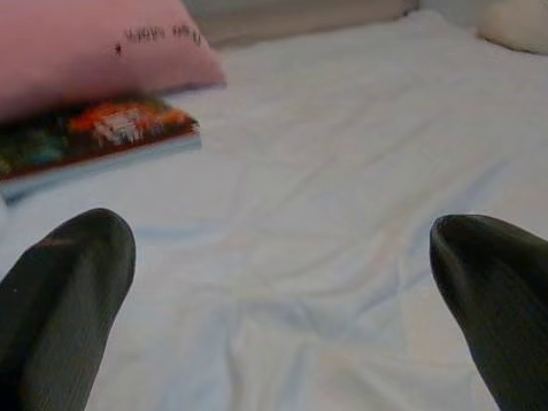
Q1. How much distance lies between pixel (95, 155) and the book at (86, 139), point to point?
A1. approximately 3.7 centimeters

Q2. please estimate depth for pixel (494, 75)
A2. approximately 78.2 centimeters

Q3. What is the distance between the camera and pixel (92, 63)?
A3. approximately 51.3 centimeters

Q4. How far from pixel (92, 63) is pixel (308, 285)?
A4. approximately 37.0 centimeters

